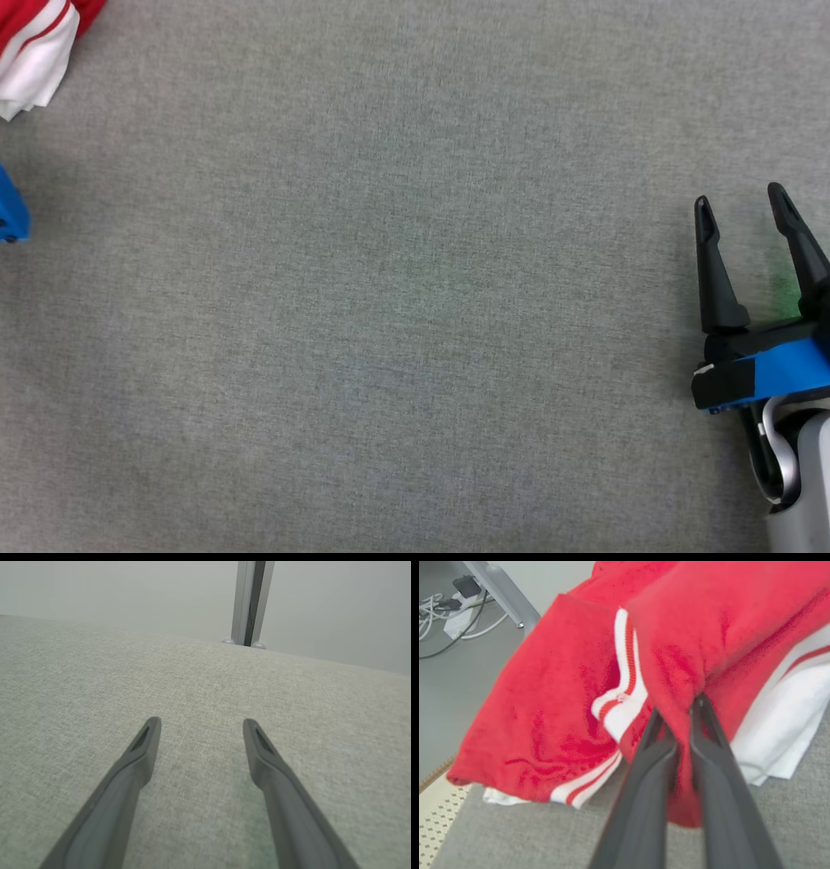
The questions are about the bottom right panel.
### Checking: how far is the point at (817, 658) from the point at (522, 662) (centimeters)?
Just about 14.4 centimeters.

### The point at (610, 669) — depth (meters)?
Approximately 0.168 meters.

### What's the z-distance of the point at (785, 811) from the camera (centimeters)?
Roughly 11.6 centimeters.

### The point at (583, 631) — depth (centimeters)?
Around 17.1 centimeters.

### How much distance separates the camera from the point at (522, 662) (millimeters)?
The camera is 170 millimeters from the point at (522, 662).

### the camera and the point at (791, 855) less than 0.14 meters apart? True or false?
True

